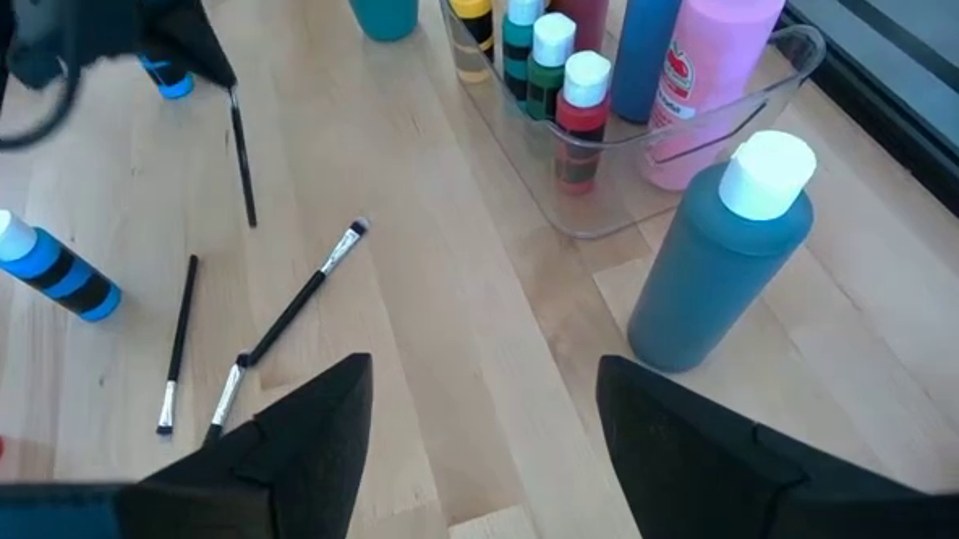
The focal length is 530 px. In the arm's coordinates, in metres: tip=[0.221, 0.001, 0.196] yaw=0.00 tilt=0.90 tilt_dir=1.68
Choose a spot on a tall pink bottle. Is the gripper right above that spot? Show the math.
Tall pink bottle: at (723, 26)
Spot straight below the gripper: (514, 516)
Offset right in the picture ≈ 0.126 m
Offset up in the picture ≈ 0.216 m
Picture right, in the arm's axes = (cos(yaw), sin(yaw)) = (cos(0.00), sin(0.00)) = (1.000, 0.000)
Picture up, in the arm's axes = (-sin(yaw), cos(yaw)) = (0.000, 1.000)
Move = offset right * picture right + offset up * picture up = 0.126 * (1.000, 0.000) + 0.216 * (0.000, 1.000) = (0.126, 0.216) m
New position = tip + move = (0.221, 0.001) + (0.126, 0.216) = (0.347, 0.217) m
Distance to move = sqrt(0.126^2 + 0.216^2) = 0.250 m
Lined up (within 0.02 m)? 0.250 >= 0.02, so no
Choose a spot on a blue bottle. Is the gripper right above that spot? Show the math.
Blue bottle: at (744, 217)
Spot straight below the gripper: (514, 516)
Offset right in the picture ≈ 0.099 m
Offset up in the picture ≈ 0.089 m
Picture right, in the arm's axes = (cos(yaw), sin(yaw)) = (cos(0.00), sin(0.00)) = (1.000, 0.000)
Picture up, in the arm's axes = (-sin(yaw), cos(yaw)) = (0.000, 1.000)
Move = offset right * picture right + offset up * picture up = 0.099 * (1.000, 0.000) + 0.089 * (0.000, 1.000) = (0.099, 0.089) m
New position = tip + move = (0.221, 0.001) + (0.099, 0.089) = (0.320, 0.090) m
Distance to move = sqrt(0.099^2 + 0.089^2) = 0.133 m
Lined up (within 0.02 m)? 0.133 >= 0.02, so no
